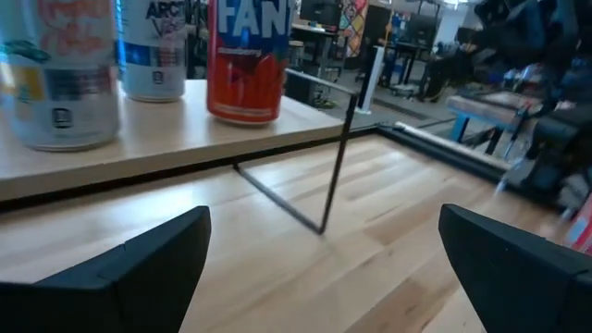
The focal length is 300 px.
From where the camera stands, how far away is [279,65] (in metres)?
0.244

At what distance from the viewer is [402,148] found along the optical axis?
0.728 m

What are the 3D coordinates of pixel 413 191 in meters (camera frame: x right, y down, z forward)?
(0.206, 0.039, 0.531)

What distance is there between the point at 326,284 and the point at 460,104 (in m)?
1.726

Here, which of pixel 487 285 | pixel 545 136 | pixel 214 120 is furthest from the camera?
pixel 545 136

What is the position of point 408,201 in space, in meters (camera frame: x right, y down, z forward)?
(0.182, 0.053, 0.492)

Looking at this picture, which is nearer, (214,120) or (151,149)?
(151,149)

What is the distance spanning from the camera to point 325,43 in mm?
4504

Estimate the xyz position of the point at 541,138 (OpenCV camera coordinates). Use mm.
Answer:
(442, -56, 537)

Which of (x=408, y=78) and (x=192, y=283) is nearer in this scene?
(x=192, y=283)

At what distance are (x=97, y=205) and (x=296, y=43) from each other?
3910 millimetres

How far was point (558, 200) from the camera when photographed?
1.761ft

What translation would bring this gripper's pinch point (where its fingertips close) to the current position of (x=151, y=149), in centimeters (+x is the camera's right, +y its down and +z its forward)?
(-10.6, -3.2, 8.5)

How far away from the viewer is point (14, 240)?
29.5cm

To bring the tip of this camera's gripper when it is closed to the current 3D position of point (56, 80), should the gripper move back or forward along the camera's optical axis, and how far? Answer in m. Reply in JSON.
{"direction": "forward", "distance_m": 0.044}

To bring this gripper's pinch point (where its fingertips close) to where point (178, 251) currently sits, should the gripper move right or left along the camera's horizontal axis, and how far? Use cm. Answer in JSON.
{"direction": "left", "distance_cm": 4.3}

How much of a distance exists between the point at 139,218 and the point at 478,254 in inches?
14.19

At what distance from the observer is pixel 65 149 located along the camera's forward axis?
173mm

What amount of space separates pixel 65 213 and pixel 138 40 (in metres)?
0.225

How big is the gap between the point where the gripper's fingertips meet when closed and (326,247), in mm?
261

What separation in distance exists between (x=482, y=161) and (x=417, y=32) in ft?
15.747

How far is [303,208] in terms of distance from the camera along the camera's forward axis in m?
0.428

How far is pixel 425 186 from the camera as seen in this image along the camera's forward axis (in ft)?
1.815

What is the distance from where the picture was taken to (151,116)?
24.8 cm

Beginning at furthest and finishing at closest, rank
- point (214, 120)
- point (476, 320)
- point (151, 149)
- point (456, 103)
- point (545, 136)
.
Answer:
point (456, 103) > point (545, 136) > point (476, 320) > point (214, 120) > point (151, 149)

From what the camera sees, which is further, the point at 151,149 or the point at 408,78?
the point at 408,78

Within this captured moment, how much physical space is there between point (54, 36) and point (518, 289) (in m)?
0.209
